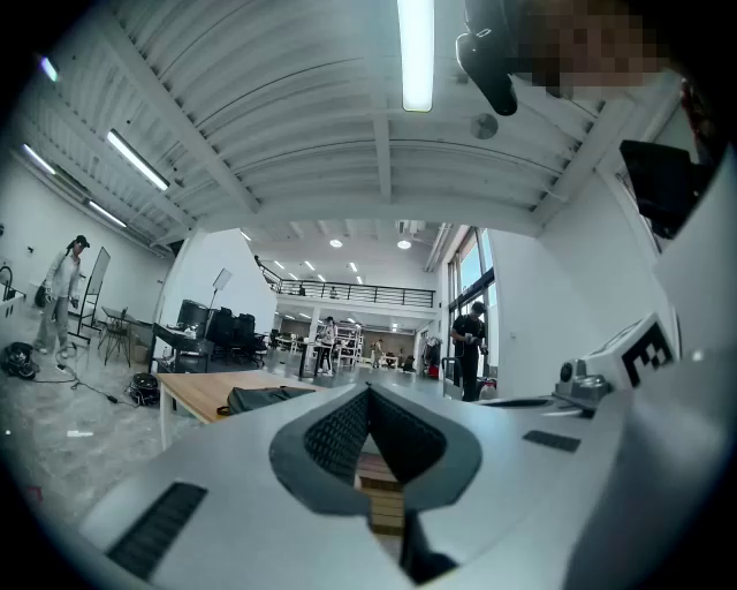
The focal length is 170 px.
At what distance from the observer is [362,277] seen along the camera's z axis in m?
7.467

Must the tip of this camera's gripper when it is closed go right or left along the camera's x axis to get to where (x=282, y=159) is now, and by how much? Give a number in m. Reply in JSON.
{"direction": "left", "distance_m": 0.947}

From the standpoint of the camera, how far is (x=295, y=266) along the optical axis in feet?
26.389

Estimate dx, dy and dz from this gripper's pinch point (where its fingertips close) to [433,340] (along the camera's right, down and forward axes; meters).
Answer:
(2.335, 1.474, 5.607)

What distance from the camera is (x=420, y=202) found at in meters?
1.830

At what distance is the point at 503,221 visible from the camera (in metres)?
1.675

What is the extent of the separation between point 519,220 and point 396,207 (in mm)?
1580

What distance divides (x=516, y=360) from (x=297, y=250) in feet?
28.949

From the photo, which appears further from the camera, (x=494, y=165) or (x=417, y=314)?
(x=417, y=314)

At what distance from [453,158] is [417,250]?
6.127 m

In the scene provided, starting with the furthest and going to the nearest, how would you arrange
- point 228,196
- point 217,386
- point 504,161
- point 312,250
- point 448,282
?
point 312,250 → point 448,282 → point 228,196 → point 504,161 → point 217,386

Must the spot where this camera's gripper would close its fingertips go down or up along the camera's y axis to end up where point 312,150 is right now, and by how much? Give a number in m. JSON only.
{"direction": "up", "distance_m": 1.564}

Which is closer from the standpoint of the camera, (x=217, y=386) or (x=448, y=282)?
(x=217, y=386)

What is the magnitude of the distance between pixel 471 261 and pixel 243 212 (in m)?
5.513

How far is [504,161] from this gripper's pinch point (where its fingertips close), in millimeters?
2193

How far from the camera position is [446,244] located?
18.836 feet

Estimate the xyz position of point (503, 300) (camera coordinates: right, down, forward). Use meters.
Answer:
(2.288, 0.056, 2.442)

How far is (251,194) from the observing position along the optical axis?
2.024m

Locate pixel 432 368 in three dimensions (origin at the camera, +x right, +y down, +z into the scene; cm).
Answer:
(225.8, 244.4, 546.5)

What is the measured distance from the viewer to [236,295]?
160.63 inches

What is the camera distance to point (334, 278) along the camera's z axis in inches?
302.33

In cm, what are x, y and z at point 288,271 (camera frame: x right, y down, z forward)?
(-385.4, -126.3, 810.9)

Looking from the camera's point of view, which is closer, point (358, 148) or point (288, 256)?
point (358, 148)

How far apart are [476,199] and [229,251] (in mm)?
5088

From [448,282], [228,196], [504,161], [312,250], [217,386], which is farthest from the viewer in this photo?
[312,250]

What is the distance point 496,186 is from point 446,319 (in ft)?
16.413

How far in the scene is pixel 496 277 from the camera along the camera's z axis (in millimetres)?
2712
